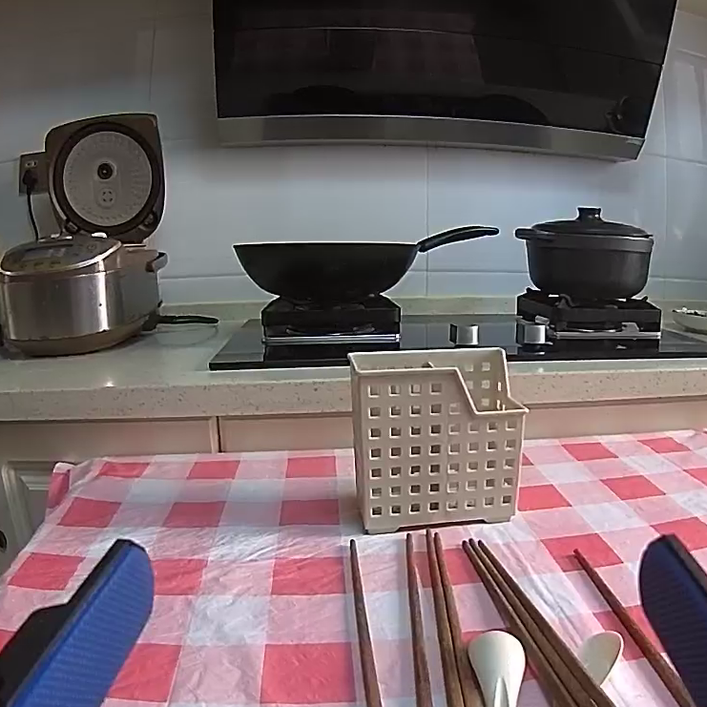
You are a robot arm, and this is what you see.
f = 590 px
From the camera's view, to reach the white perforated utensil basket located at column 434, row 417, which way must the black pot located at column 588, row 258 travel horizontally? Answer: Left
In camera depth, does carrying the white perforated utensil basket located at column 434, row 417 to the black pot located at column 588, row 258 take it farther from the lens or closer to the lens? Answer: Farther
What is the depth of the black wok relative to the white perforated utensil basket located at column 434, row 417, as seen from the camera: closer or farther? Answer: Farther
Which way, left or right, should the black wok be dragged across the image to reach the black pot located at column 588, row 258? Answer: Right
